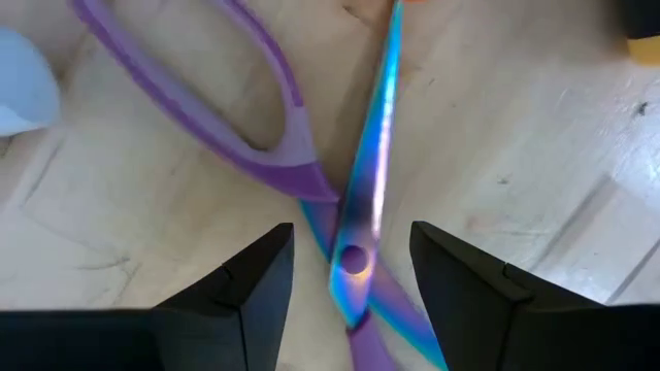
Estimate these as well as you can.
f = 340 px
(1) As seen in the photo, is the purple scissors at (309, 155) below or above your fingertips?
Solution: Above
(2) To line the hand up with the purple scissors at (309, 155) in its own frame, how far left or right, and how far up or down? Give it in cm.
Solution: 1.7 centimeters to the left, then 2.5 centimeters up
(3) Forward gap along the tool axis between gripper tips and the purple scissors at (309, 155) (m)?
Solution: Roughly 0.012 meters
